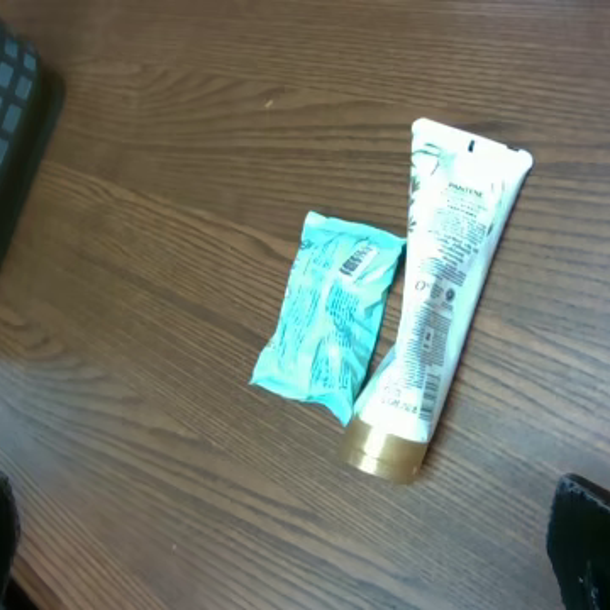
Prompt: How far laterally do the gripper fingers have to travel to be aligned with the teal packet? Give it in centimeters.
Response: 3.0 cm right.

Prompt: Check: the white tube lies to the left of the end effector?
Response: No.

Prompt: Estimate depth: the teal packet. Give it in centimeters.
Response: Approx. 35.2 cm.

Prompt: In the direction the fingers point, how far is the white tube ahead of the jaws? Give it in centimeters.
Response: Approx. 21.5 cm.

